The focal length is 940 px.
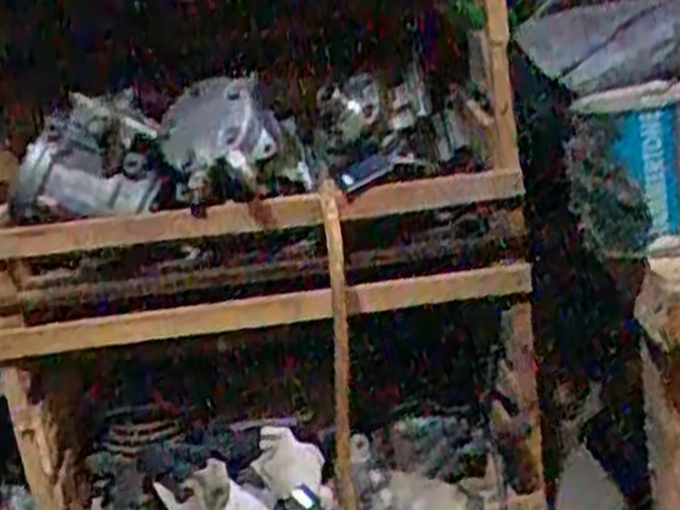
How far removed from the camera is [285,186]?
3.200ft

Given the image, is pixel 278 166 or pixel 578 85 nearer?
pixel 578 85

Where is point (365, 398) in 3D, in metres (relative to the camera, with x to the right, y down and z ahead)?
(0.032, 0.177, 1.162)

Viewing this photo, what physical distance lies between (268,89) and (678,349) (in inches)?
18.63

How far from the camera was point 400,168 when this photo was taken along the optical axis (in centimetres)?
98.5

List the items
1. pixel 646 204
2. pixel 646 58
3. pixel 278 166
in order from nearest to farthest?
pixel 646 204, pixel 646 58, pixel 278 166

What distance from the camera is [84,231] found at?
0.944 metres

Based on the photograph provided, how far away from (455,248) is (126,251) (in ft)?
1.115

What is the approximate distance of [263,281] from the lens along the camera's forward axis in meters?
1.034

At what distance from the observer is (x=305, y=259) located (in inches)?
40.86

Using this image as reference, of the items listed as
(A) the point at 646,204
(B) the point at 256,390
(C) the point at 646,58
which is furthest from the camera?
(B) the point at 256,390

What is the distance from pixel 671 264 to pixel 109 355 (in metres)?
0.580

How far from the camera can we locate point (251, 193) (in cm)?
95.4

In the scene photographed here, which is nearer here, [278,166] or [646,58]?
[646,58]

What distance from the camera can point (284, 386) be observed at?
1.147m

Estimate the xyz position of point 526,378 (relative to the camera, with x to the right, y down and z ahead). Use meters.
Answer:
(0.212, 0.140, 1.067)

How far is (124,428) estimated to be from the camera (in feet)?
3.585

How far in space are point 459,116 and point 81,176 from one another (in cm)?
40.9

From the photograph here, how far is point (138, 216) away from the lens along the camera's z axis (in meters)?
0.952

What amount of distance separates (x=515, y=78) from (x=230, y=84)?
282 mm

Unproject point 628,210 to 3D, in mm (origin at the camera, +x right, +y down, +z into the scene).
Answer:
(226, -35, 739)

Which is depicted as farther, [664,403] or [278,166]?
[278,166]

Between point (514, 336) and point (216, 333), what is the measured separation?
0.331 metres
